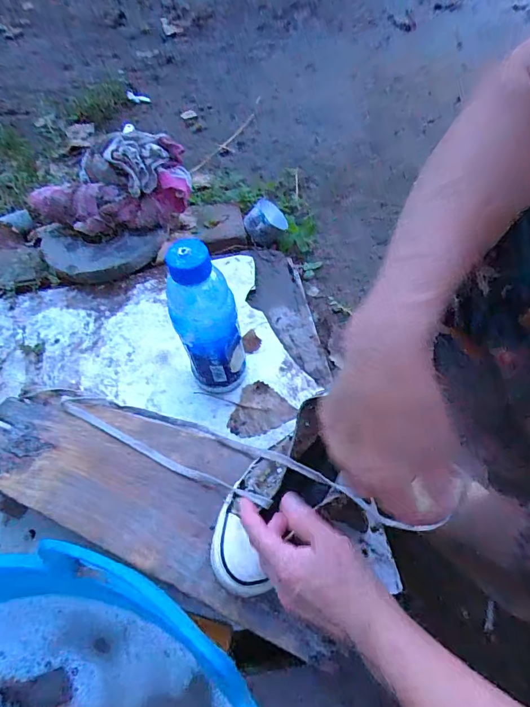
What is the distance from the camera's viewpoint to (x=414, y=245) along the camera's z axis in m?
0.25

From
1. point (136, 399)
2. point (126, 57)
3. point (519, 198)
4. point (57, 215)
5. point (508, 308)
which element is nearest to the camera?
point (519, 198)

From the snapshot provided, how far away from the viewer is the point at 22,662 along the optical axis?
29.3cm

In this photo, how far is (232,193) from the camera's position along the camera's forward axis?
80.4 cm

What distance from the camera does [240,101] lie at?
3.437ft

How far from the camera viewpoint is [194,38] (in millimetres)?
1293

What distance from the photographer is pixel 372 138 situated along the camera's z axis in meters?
0.92

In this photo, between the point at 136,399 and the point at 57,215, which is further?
the point at 57,215

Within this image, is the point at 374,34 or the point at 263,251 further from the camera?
the point at 374,34

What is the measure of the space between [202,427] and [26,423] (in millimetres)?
190

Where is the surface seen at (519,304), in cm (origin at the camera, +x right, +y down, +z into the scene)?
(17.7, -3.4, 29.6)

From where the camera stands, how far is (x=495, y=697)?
224 mm

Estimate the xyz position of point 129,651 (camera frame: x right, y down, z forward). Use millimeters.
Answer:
(-93, 206, 294)

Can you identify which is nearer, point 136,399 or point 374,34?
point 136,399

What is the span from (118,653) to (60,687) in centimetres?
4.0

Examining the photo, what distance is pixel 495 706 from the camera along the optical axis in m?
0.22

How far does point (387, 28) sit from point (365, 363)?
1.55 meters

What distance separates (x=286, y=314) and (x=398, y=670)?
1.492 feet

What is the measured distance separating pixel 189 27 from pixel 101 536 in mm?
1502

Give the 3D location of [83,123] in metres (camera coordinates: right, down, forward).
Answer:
(-0.455, -0.574, 1.063)

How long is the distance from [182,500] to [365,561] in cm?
19.4

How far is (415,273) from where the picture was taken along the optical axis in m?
0.25

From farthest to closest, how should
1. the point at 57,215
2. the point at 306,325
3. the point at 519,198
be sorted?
1. the point at 57,215
2. the point at 306,325
3. the point at 519,198
